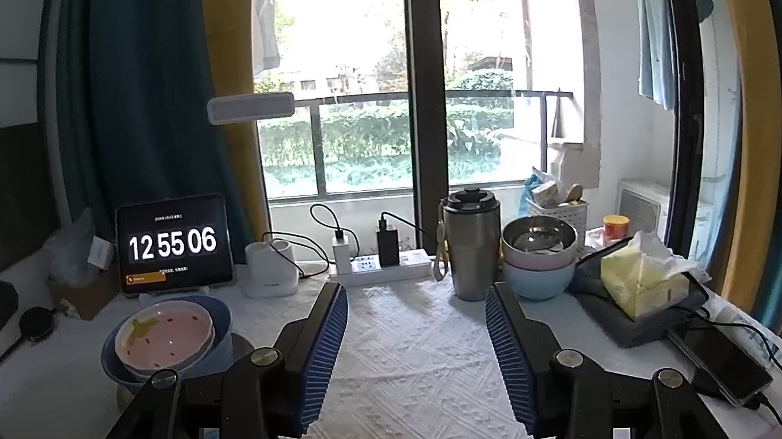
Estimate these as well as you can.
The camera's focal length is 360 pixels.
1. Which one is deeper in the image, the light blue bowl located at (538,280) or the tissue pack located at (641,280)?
Probably the light blue bowl.
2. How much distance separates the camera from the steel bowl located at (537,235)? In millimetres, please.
About 539 millimetres.
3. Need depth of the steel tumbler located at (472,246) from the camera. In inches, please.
Roughly 20.2 inches.
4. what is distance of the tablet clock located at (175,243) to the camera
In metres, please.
Approximately 0.556 metres.
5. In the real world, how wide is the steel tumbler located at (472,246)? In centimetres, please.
I'd say 10.2 centimetres.
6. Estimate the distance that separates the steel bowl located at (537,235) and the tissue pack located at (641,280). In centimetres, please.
Estimated: 18.9 centimetres.
